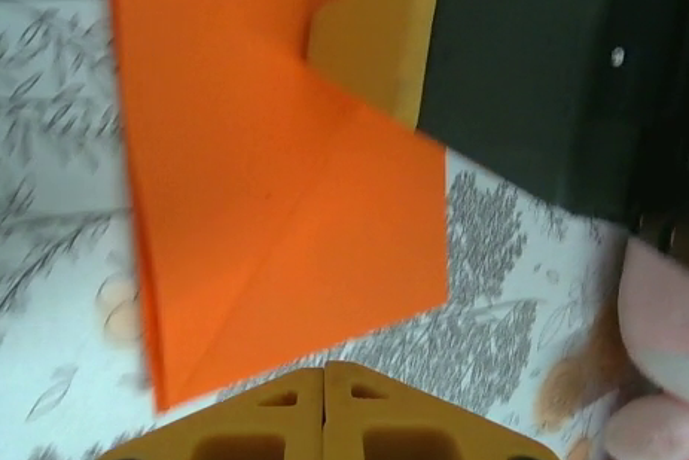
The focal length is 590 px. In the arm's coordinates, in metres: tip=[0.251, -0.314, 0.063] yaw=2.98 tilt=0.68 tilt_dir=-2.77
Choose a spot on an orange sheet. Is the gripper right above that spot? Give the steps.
Orange sheet: at (290, 206)
Where the gripper would land: (194, 306)
Gap right in the image: about 0.027 m
Gap up in the image: about 0.022 m
Image right, in the arm's axes = (cos(yaw), sin(yaw)) = (cos(2.98), sin(2.98)) = (-0.987, 0.161)
Image up, in the arm's axes = (-sin(yaw), cos(yaw)) = (-0.161, -0.987)
Move = gap right * image right + gap up * image up = 0.027 * (-0.987, 0.161) + 0.022 * (-0.161, -0.987) = (-0.030, -0.017) m
New position = tip + move = (0.251, -0.314) + (-0.030, -0.017) = (0.221, -0.331) m
Distance to move = sqrt((-0.030)^2 + (-0.017)^2) = 0.034 m
Lined up (within 0.02 m)? 0.034 >= 0.02, so no
